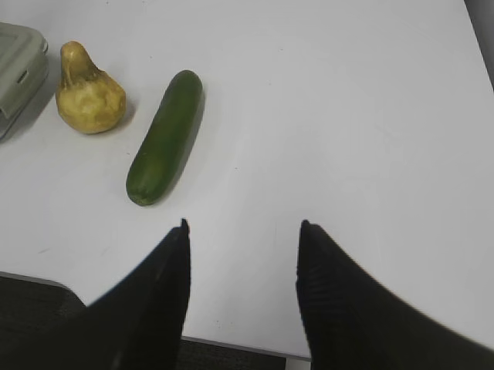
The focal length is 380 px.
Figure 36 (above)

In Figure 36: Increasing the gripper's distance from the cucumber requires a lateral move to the right.
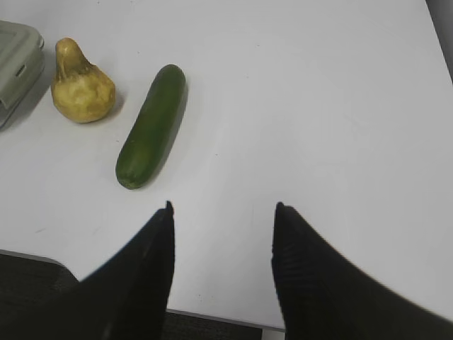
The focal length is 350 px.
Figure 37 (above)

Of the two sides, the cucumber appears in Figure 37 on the left.
